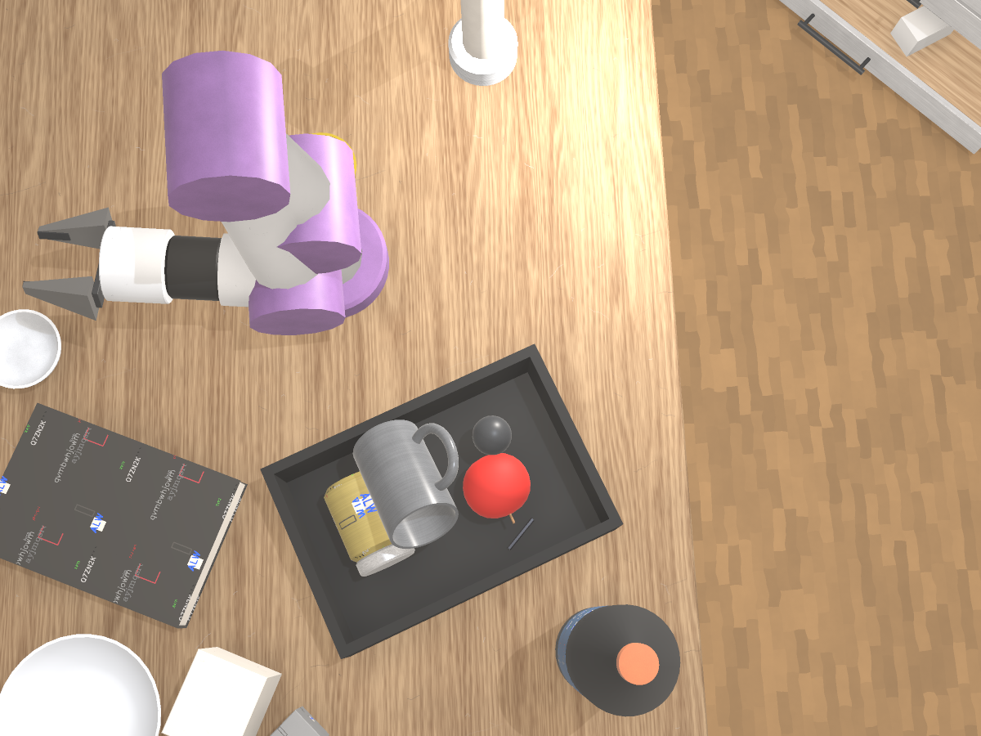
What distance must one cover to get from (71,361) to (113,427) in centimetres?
8.8

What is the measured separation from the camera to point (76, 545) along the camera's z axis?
111.0 centimetres

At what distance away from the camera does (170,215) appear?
1.22 m

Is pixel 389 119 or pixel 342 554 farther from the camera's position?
pixel 389 119

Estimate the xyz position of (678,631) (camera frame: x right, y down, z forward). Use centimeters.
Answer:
(19.2, 26.9, 112.5)

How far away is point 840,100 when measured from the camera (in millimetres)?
2103

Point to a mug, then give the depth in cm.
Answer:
[408,481], 102.2 cm

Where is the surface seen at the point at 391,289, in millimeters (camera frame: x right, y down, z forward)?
(-108, -86, 1205)

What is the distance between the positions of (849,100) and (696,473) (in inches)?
30.81

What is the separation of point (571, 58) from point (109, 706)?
85.7 cm

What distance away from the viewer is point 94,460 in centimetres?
112.9

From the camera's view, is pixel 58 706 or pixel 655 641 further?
pixel 58 706

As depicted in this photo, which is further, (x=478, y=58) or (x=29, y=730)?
(x=478, y=58)

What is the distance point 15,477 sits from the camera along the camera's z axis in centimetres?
112.5

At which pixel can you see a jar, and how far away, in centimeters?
(361, 526), 108.2 centimeters

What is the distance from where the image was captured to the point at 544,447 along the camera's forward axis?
3.817 ft

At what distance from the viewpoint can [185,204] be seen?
2.847 ft

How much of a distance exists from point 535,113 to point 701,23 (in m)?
1.03

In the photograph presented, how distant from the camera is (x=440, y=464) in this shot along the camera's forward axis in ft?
3.80
